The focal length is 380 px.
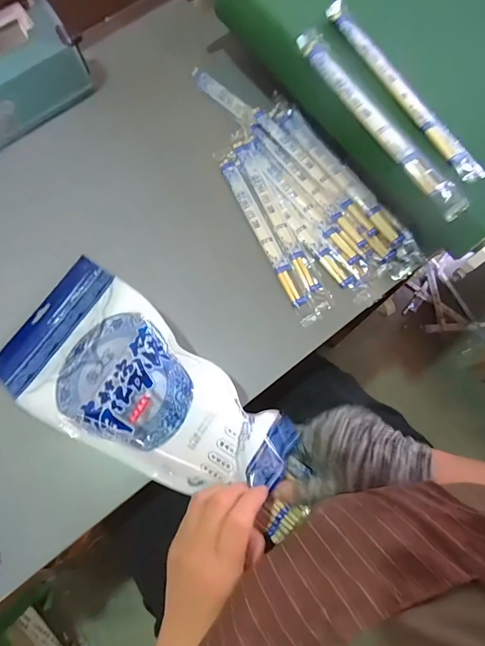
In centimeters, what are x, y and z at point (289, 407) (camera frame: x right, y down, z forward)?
(6.3, 11.4, 51.1)

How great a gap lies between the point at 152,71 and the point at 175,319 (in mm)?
329

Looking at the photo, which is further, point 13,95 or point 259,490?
point 13,95

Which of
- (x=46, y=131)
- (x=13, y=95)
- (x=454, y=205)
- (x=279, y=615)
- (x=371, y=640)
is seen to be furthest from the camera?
(x=46, y=131)

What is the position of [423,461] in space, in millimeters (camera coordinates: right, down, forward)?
(145, 113, 306)

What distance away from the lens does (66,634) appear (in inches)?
31.40

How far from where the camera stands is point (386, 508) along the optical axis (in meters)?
0.239

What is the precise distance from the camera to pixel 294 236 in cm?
43.6

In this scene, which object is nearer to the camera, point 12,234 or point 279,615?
point 279,615

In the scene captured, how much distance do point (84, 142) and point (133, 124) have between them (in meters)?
0.071

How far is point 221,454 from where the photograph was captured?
0.320 metres

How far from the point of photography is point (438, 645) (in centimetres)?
16.9

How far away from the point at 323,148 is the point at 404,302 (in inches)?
28.15

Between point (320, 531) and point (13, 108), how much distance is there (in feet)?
1.701

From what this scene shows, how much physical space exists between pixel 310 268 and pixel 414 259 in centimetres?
10.9

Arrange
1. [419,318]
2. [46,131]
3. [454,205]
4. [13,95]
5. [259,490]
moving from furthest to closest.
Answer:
[419,318], [46,131], [13,95], [454,205], [259,490]

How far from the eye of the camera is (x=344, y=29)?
403 mm

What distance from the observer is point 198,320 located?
24.05 inches

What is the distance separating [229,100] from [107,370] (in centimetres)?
35.2

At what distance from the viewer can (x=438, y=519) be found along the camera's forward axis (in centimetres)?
22.1

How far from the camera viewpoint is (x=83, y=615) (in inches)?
32.42

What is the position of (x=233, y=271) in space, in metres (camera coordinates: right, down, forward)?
(-0.015, -0.078, 0.609)

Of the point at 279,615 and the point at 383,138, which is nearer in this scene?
the point at 279,615
